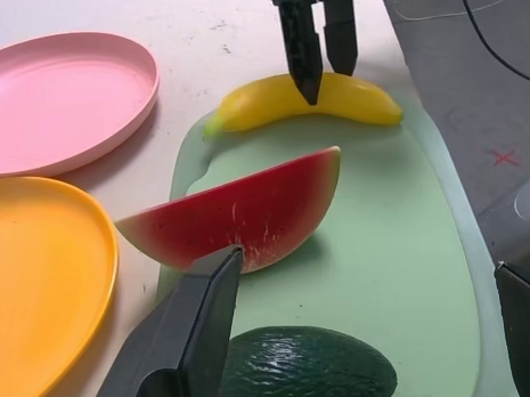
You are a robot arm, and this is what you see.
Suppose the photo is turned upside down. Does the banana at pixel (261,102) end up nearer the bottom than the avocado at pixel (298,383)? Yes.
If a lamp at the camera lit two equally pale objects, which would get more light, the banana at pixel (261,102) or the red watermelon wedge at pixel (267,210)? The red watermelon wedge.
Suppose the picture is drawn on a screen starting at its top row. Which shows up first, the avocado at pixel (298,383) or the banana at pixel (261,102)? The banana.
